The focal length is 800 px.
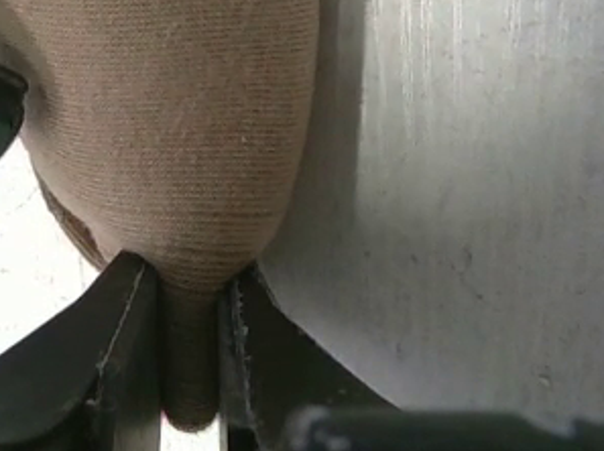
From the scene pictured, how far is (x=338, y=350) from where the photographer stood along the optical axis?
147 mm

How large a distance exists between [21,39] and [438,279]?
0.242 feet

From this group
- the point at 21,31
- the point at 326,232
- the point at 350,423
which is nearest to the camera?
the point at 350,423

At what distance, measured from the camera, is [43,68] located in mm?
116

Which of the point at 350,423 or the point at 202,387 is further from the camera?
the point at 202,387

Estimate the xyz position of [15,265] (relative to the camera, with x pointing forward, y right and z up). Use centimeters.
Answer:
(22.5, -8.3, -1.2)

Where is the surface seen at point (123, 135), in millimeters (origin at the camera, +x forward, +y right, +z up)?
(118, -27, 14)

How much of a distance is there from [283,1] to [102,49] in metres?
0.03

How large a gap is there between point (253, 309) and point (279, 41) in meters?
0.04

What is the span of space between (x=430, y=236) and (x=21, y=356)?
0.219ft

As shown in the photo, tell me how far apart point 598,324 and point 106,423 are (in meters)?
0.07

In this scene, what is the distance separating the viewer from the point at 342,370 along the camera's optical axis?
0.09 metres

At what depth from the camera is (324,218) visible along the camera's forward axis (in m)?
0.14

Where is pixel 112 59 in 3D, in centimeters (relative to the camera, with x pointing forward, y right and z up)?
(11.2, -2.7, 2.4)

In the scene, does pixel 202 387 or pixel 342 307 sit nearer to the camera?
pixel 202 387

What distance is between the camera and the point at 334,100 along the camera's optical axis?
13.2cm

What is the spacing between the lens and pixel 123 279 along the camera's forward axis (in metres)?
0.11

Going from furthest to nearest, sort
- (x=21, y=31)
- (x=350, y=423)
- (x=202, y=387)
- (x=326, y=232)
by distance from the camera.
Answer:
(x=326, y=232)
(x=21, y=31)
(x=202, y=387)
(x=350, y=423)

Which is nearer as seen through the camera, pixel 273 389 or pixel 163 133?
pixel 273 389

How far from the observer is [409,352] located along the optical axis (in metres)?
0.14

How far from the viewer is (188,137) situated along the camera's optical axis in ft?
0.39

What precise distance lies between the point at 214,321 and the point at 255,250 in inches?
1.28

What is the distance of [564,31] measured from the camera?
104mm
